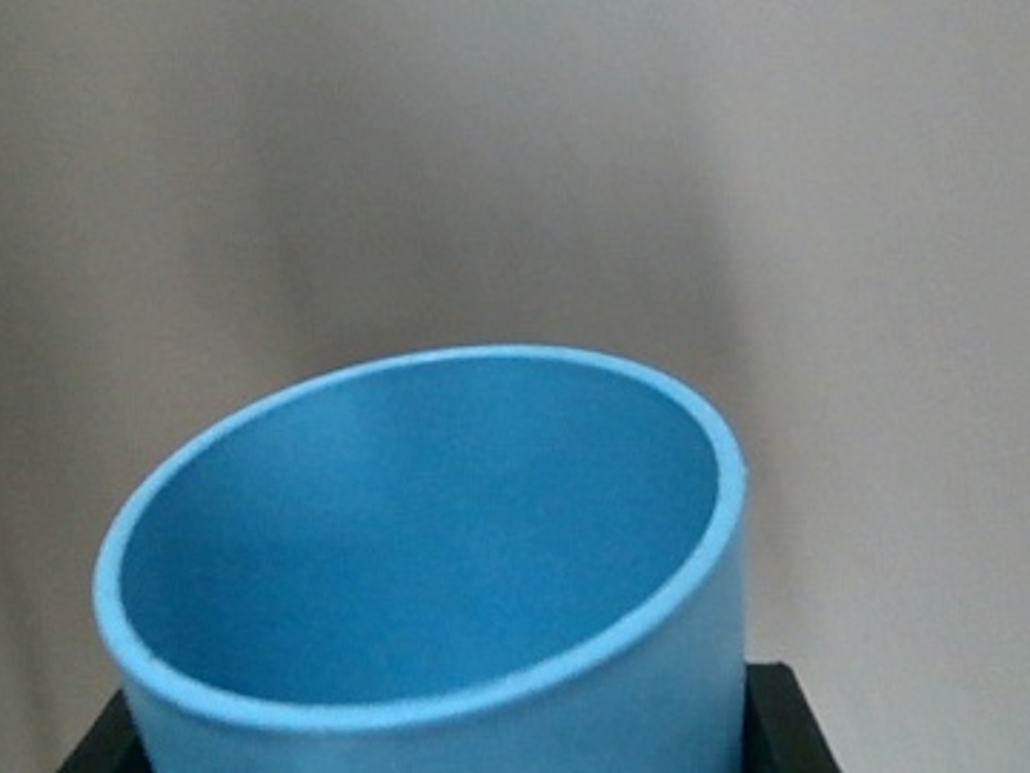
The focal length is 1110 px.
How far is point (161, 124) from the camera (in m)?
0.274
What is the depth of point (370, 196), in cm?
26.7
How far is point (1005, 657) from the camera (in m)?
0.236
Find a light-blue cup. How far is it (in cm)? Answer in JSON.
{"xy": [422, 608], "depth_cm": 17.8}
